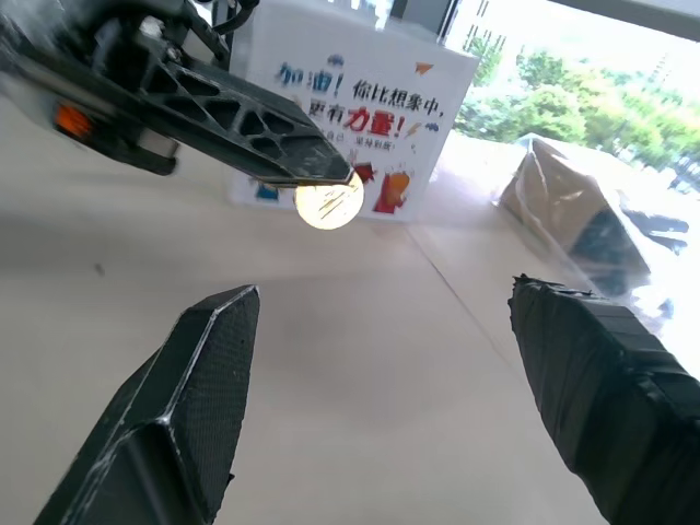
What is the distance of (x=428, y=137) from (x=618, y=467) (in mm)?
303

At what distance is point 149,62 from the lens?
0.134 m

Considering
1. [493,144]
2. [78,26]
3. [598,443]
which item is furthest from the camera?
[493,144]

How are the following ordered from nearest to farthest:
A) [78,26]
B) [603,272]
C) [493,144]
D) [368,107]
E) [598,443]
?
1. [598,443]
2. [78,26]
3. [368,107]
4. [603,272]
5. [493,144]

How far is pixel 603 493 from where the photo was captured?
6.8 cm

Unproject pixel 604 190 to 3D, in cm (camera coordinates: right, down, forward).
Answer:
(23.4, -6.6, 38.8)

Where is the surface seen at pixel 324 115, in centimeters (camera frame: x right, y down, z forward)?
(-1.4, -10.3, 29.9)

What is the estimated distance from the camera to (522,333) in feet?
0.312

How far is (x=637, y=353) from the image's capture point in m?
0.065

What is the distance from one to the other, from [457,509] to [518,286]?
0.133m

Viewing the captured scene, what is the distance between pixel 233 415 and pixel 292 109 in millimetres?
102

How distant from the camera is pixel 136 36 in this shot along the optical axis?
0.136 meters

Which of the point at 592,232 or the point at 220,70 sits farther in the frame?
the point at 592,232

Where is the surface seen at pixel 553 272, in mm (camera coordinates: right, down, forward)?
(193, 8, 398)

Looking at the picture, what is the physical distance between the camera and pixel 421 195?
1.200 feet

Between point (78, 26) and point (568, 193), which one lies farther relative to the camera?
point (568, 193)

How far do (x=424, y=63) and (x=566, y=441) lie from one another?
0.946ft

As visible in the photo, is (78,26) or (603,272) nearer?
(78,26)

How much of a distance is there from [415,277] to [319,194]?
0.195 meters

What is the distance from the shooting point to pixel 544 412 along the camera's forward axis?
84 mm

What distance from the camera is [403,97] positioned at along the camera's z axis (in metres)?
0.313

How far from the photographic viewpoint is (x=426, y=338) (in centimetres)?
27.3

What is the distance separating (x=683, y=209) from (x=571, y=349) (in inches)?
17.86
